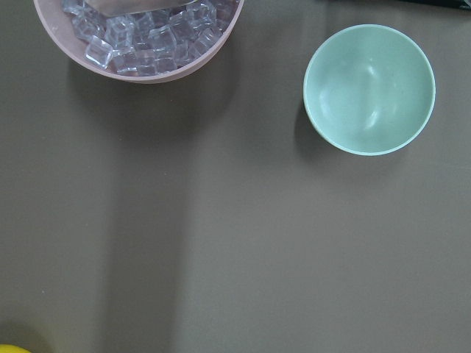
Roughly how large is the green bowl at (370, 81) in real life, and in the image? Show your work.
Actual size ≈ 13.5 cm
Edge pixels: (303, 89), (435, 89)
Size in the image = 435 - 303 = 132 px
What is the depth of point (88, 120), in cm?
40.5
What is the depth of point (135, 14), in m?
0.346
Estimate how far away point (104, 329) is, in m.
0.403
